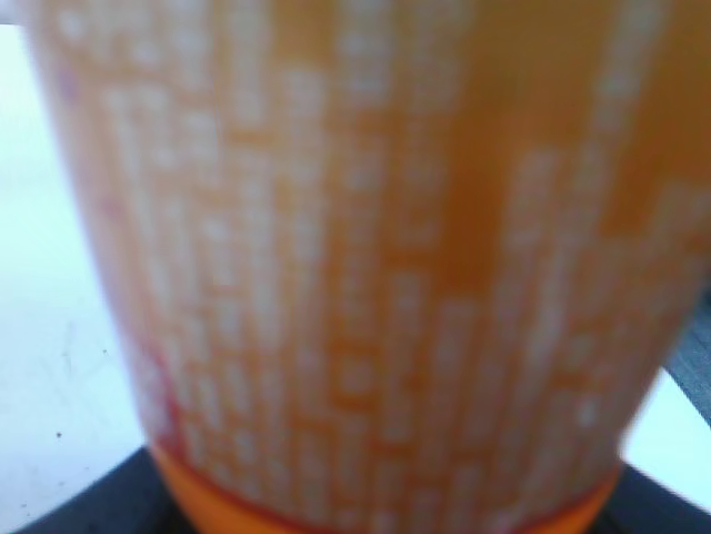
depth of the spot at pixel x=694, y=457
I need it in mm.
About 167 millimetres.
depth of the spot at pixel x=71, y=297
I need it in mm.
About 198 millimetres.
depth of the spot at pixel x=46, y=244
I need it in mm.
About 220 millimetres.
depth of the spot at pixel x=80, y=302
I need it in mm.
About 197 millimetres.
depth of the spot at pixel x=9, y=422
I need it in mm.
About 161 millimetres.
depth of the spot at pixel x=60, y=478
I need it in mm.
About 149 millimetres.
